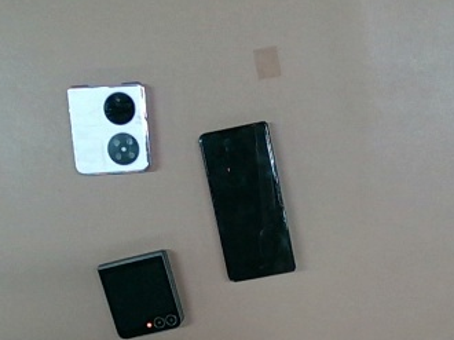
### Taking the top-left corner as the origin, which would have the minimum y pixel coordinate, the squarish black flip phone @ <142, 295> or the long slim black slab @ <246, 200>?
the long slim black slab

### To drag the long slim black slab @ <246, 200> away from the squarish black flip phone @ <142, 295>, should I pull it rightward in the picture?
yes

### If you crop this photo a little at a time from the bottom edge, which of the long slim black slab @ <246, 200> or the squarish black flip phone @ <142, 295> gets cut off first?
the squarish black flip phone

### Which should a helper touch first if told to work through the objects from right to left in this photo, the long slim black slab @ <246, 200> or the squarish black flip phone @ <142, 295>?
the long slim black slab

